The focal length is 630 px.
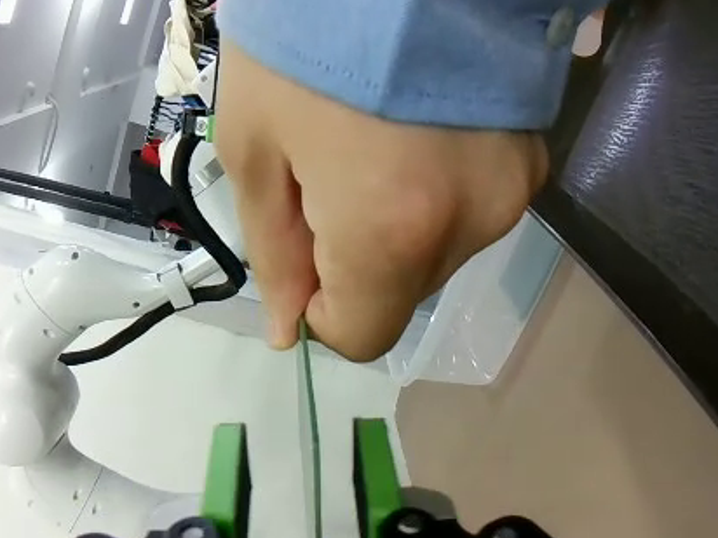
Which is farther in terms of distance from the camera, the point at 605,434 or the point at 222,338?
the point at 222,338

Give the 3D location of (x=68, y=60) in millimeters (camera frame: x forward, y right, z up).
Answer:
(3873, -1985, 1476)

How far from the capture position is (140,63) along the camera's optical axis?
19.591 feet

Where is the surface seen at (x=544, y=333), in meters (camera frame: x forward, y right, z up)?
(0.563, 0.172, -0.059)

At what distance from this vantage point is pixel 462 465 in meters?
0.636

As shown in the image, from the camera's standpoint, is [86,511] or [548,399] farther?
[86,511]

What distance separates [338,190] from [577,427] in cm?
38.6

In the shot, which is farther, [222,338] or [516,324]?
[222,338]

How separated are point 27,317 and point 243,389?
1.246 metres

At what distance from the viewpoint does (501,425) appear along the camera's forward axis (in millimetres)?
586

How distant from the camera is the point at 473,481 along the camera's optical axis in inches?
23.86

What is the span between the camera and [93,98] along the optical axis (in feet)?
15.351

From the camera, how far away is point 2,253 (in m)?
1.723

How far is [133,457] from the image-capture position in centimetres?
192.3

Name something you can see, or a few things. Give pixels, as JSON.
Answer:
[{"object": "PCB", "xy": [309, 427]}]

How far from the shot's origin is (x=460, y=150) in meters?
0.155

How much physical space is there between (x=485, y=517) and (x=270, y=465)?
153.4cm

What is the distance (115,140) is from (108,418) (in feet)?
14.736
